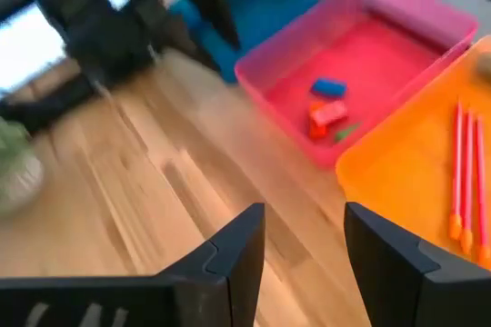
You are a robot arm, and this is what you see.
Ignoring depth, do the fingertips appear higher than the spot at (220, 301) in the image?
yes
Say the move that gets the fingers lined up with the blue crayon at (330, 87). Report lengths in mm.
right: 61 millimeters; up: 11 millimeters
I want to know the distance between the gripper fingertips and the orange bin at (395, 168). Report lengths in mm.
279 millimeters
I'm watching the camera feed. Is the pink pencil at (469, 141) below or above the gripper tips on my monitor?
above
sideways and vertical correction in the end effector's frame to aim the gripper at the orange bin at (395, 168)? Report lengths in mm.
right: 128 millimeters; down: 74 millimeters
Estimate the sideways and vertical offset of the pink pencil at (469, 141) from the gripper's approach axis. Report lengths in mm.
right: 213 millimeters; down: 40 millimeters
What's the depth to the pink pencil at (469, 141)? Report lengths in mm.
346 millimeters
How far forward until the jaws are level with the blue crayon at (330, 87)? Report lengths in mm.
338 millimeters
